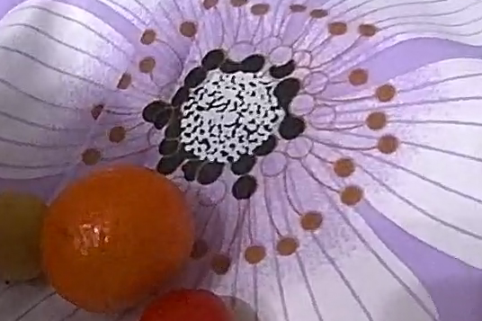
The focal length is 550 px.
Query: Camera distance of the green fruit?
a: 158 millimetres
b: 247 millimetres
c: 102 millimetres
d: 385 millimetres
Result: a
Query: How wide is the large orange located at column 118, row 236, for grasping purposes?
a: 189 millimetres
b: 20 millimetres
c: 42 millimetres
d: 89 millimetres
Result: c
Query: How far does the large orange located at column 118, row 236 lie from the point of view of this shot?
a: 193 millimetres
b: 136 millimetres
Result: b
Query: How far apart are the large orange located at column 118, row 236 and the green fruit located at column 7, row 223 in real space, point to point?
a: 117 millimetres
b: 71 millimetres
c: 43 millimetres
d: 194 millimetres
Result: c
